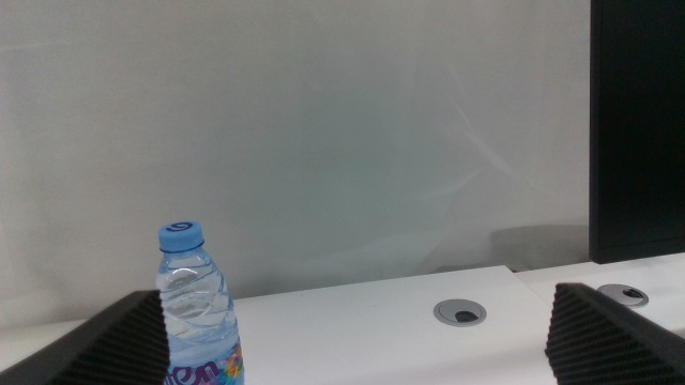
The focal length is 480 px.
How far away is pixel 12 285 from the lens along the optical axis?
0.570 metres

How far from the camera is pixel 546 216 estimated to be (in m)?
0.695

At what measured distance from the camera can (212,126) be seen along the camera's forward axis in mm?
563

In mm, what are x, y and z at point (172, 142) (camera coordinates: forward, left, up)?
(560, 196, 56)

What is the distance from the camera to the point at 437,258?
2.218 ft

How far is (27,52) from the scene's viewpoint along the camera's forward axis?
0.508 metres

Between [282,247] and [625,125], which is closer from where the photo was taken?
[625,125]

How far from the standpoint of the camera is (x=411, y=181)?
63.4cm

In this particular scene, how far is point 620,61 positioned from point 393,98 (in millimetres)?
258

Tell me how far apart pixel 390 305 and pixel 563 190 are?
0.320m

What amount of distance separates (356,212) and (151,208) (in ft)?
0.824

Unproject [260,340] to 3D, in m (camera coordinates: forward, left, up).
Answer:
(0.496, 0.084, -0.152)

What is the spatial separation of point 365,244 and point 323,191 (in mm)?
95

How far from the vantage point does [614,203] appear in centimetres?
43.1

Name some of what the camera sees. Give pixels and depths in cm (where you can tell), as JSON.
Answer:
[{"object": "dark panel", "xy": [637, 127], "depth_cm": 41.6}, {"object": "water bottle", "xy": [197, 313]}]

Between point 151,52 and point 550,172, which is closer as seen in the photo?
point 151,52

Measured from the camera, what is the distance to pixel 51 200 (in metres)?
0.553

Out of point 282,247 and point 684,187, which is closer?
point 684,187
